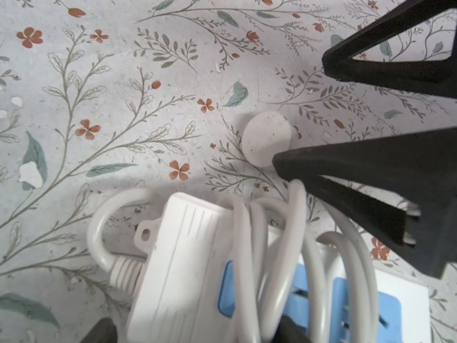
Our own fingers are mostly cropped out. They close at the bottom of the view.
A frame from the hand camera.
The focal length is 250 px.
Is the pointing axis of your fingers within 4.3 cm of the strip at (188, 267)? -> Yes
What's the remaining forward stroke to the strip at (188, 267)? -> Looks like 12 mm.
